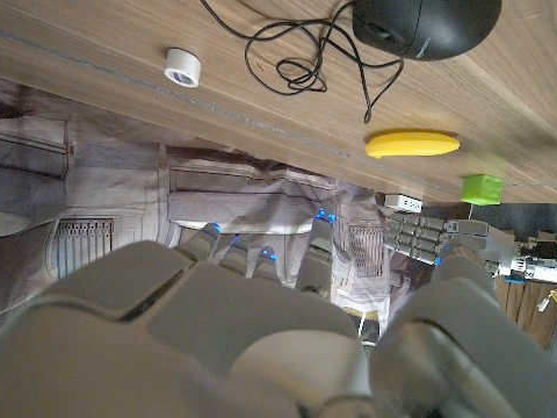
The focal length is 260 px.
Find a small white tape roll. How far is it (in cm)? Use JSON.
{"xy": [185, 65], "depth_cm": 32.1}
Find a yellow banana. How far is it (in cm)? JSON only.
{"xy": [413, 143], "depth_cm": 42.2}
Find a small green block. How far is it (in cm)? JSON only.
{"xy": [485, 188], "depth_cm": 59.2}
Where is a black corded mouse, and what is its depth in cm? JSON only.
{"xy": [425, 27], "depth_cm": 18.8}
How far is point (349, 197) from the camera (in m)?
1.002
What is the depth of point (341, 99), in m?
0.371
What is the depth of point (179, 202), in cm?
66.1
